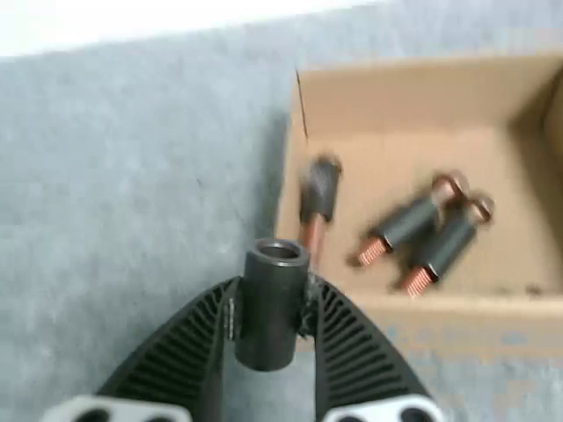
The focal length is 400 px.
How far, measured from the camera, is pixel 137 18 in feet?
1.26

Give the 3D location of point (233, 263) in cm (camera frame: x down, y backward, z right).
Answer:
(2.8, -21.5, -3.2)

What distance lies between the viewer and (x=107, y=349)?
0.19 metres

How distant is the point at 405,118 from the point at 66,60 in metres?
0.33

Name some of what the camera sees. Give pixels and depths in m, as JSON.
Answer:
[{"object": "dark sleeve", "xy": [271, 303], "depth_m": 0.115}]

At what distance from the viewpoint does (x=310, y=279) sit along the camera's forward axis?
0.402ft

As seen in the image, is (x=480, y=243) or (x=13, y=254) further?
(x=13, y=254)

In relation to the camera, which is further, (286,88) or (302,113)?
(286,88)

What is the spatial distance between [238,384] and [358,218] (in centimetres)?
10.5

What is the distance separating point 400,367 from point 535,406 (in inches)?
4.26

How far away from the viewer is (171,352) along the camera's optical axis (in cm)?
8.9

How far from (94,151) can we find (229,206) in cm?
12.5

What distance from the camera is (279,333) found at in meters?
0.12

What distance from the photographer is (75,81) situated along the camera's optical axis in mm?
359

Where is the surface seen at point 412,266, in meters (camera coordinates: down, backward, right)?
(0.027, -0.193, 0.058)

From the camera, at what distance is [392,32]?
0.34 metres

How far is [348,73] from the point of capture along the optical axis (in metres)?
0.23

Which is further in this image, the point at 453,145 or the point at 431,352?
the point at 453,145
